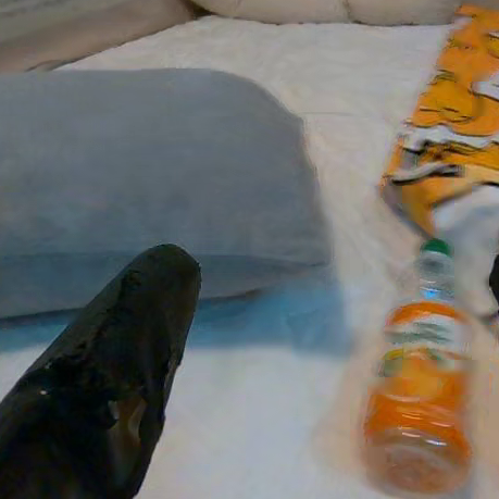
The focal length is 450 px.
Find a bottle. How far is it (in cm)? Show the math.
Pixel: (424, 396)
Edges: (378, 368), (467, 365)
Apparent size = √((467 − 378)² + (368 − 365)²) = 89 px
Actual size ≈ 5.1 cm
Depth = focal length × actual size / apparent size = 450 × 5.1 / 89 = 25.8 cm
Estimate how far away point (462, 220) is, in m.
0.357
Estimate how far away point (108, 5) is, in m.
1.001
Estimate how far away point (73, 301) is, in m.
0.311
